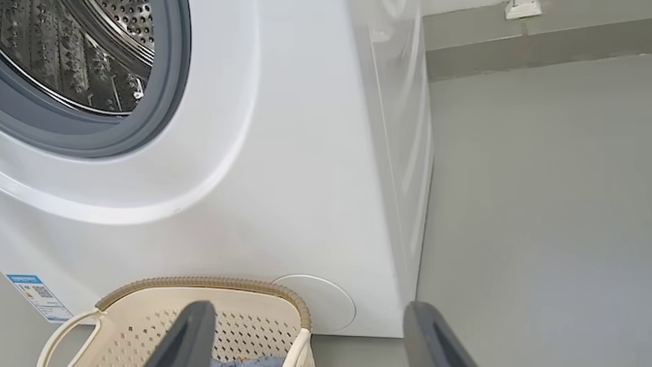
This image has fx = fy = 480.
Prompt: I want the one farther from the camera, the surface at (586, 121) or the surface at (488, 348). Return JSON.
Response: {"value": "surface at (586, 121)"}

Prompt: Distance from camera to the surface at (455, 86) minus distance to the surface at (434, 252): what is it (millimetres)? Return JSON.
Response: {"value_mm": 422}

Prompt: Which object lies further away from the lens, the surface at (529, 37) or the surface at (487, 146)? Return JSON.
Response: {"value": "surface at (529, 37)"}

Prompt: Camera-to-surface at (554, 96) range (millimetres)? Return JSON.
Response: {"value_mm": 958}

Prompt: How far is the surface at (488, 348) from the surface at (455, 86) (millimetres)? Return JSON.
Response: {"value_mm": 696}

